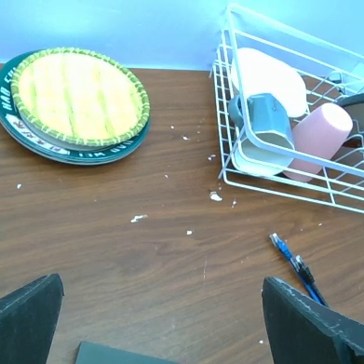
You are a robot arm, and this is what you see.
In this wrist-cam shot, is the pink cup at (x=322, y=139) right of the fingers?
(A) No
(B) Yes
Answer: B
My fingers vs the grey mug at (x=268, y=121): how far apart, left to right?
(A) right by 0.128 meters
(B) left by 0.128 meters
Answer: A
Along the line the hand is pointing, how far ahead of the fingertips does the pink cup at (x=322, y=139) lie?
(A) 0.487 meters
(B) 0.346 meters
Answer: B
how far is the grey mug at (x=268, y=121) in front of gripper along the direction its pointing
(A) 0.345 meters
(B) 0.177 meters
(C) 0.091 meters
Answer: A
